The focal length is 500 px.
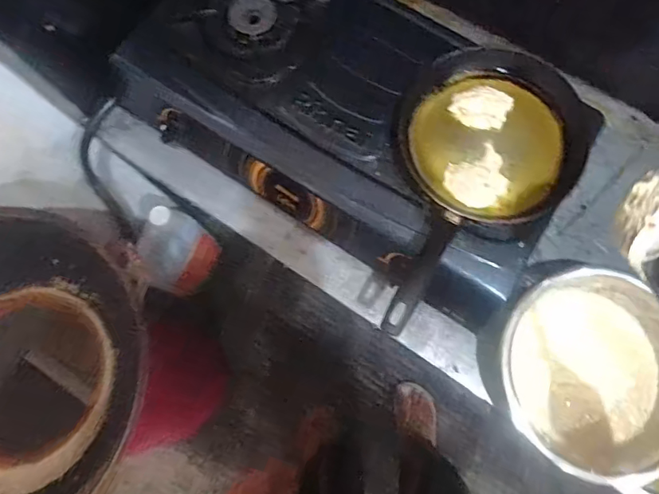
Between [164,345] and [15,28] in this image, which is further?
[164,345]

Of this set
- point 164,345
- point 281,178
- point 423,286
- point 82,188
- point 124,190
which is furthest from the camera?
point 164,345

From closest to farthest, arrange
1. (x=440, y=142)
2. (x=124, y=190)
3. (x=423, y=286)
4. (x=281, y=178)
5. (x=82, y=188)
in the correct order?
(x=423, y=286), (x=440, y=142), (x=281, y=178), (x=82, y=188), (x=124, y=190)

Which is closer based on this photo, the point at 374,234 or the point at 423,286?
the point at 423,286

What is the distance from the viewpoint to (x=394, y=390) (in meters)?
1.343

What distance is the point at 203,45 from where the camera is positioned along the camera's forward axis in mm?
790

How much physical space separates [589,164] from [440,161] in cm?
29.5

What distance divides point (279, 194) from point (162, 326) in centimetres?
75.5

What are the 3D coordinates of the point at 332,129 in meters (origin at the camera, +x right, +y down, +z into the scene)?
(0.006, -0.175, 0.738)

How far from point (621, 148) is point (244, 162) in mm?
619

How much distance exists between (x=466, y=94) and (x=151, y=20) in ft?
1.644

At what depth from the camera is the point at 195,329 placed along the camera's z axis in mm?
1420

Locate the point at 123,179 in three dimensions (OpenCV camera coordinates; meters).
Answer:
(-0.466, -0.157, 1.199)

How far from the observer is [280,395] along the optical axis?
140.5 centimetres

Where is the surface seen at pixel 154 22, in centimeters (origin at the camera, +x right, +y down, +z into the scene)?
(-27.0, -35.0, 79.3)

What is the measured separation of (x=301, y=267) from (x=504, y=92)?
407 mm

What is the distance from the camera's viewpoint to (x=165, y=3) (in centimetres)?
78.3

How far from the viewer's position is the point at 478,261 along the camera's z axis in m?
0.678

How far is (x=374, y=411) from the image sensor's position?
1365 millimetres

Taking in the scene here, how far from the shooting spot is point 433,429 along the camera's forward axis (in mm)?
1301

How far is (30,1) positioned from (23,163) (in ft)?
1.005

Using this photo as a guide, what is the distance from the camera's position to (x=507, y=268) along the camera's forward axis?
677 mm

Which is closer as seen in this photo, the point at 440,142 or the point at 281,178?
the point at 440,142
